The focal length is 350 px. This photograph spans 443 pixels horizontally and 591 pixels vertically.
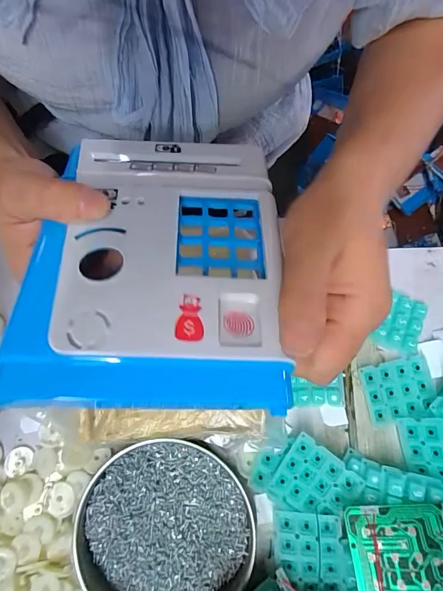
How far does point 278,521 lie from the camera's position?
299 mm

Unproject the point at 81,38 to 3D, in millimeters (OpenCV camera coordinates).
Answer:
(-87, -160, 199)

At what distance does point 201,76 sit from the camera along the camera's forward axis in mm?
211

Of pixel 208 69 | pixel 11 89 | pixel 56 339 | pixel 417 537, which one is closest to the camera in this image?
pixel 56 339

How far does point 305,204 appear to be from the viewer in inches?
7.56

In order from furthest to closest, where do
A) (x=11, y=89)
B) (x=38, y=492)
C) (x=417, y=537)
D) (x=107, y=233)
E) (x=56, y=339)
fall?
(x=11, y=89) → (x=38, y=492) → (x=417, y=537) → (x=107, y=233) → (x=56, y=339)

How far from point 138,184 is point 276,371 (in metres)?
0.13

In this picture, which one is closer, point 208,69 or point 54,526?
point 208,69

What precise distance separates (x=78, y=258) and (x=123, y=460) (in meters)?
0.20

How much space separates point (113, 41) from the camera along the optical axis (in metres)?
0.20

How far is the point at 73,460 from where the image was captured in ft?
0.99

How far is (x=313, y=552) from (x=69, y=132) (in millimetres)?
438

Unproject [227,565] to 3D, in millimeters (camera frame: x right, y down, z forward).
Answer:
(2, 209, 302)

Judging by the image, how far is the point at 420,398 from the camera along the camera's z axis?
309 mm

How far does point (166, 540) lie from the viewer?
0.30 meters

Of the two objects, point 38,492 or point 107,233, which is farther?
point 38,492

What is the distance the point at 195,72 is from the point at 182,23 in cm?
3.1

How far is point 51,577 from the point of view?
29.1 centimetres

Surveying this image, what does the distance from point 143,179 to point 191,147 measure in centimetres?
4.1

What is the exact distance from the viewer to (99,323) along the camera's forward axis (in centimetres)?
15.4

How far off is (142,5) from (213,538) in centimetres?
37.2

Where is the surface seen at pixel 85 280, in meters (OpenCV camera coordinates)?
(-0.065, -0.009, 0.163)

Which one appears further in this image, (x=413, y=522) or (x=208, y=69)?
(x=413, y=522)
